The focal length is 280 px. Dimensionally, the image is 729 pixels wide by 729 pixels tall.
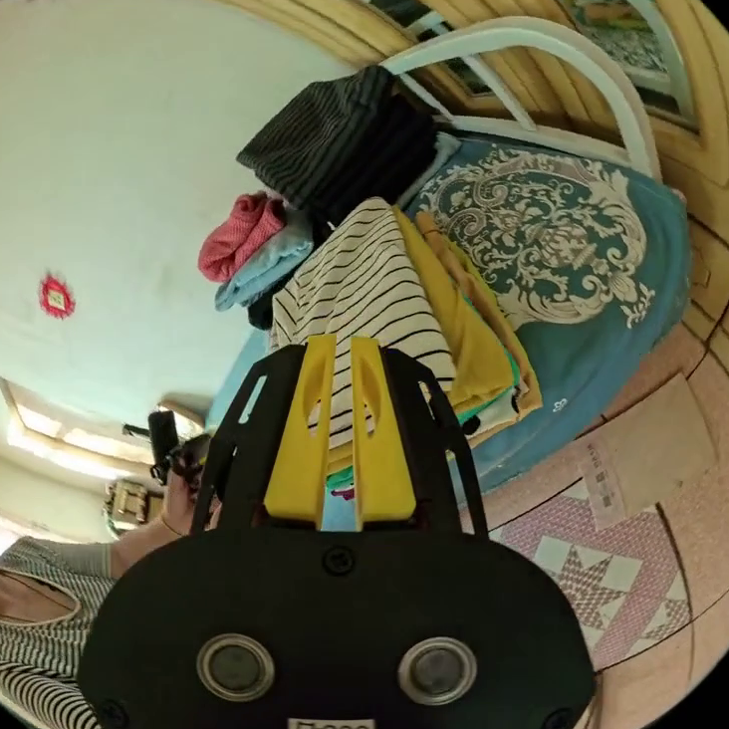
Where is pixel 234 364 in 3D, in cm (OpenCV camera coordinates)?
(-72.3, 0.9, 145.5)

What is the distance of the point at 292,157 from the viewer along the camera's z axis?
0.505 m

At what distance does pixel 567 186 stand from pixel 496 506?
87.8cm

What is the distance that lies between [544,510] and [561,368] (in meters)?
0.623

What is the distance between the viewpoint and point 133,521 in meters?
2.068

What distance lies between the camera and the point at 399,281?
32.7 centimetres

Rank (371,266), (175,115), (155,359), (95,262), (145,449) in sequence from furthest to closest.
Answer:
1. (145,449)
2. (155,359)
3. (95,262)
4. (175,115)
5. (371,266)

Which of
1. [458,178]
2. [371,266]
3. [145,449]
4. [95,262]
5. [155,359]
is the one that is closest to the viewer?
[371,266]

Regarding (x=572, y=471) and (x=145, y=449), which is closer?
(x=572, y=471)

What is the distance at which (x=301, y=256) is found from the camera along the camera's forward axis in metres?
0.668

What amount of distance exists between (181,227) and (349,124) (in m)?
0.864

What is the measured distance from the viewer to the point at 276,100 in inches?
26.96

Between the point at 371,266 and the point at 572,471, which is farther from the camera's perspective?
the point at 572,471

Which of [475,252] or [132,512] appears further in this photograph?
[132,512]

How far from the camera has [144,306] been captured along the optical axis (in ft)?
3.557

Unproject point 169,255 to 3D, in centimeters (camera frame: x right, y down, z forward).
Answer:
(-84.1, -46.8, 96.7)

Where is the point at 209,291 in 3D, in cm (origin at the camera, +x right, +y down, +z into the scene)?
(-71.8, -33.7, 114.6)

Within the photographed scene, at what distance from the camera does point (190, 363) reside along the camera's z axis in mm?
1416

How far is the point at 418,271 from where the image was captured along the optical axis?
1.097 ft

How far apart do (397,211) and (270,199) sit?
419 millimetres

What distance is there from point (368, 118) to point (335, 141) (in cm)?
9.0

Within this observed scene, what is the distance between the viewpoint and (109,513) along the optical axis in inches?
78.39

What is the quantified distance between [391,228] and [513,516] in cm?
87.6
